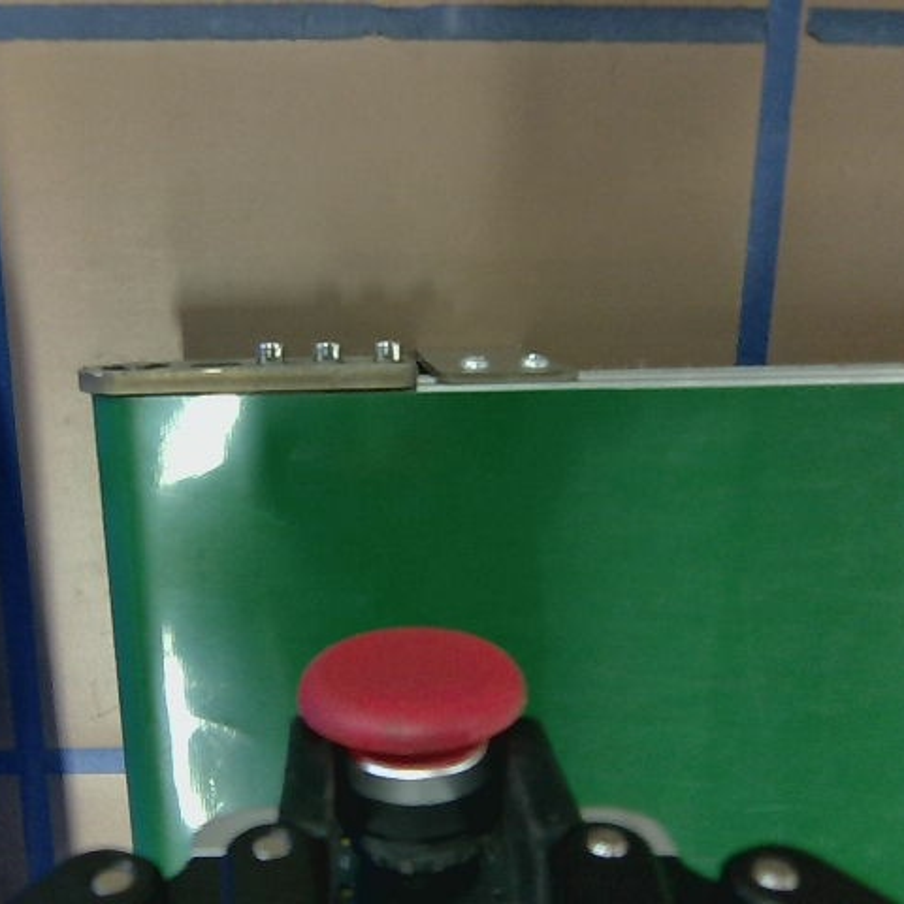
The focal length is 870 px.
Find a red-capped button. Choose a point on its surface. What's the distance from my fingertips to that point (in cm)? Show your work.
Where the fingertips would meet: pixel (428, 768), depth: about 16.0 cm
Red-capped button: pixel (417, 695), depth: about 13.6 cm
Forward = object depth - fingertip depth = 13.6 - 16.0 = -2.4 cm
Right of the fingertips: about -0.4 cm
Down from the fingertips: about -2.0 cm
Distance = sqrt(forward^2 + right^2 + down^2) = sqrt((-2.4)^2 + (-0.4)^2 + (-2.0)^2) = 3.1 cm
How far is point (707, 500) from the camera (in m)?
0.217
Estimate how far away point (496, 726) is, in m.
0.135
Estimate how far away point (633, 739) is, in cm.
23.1
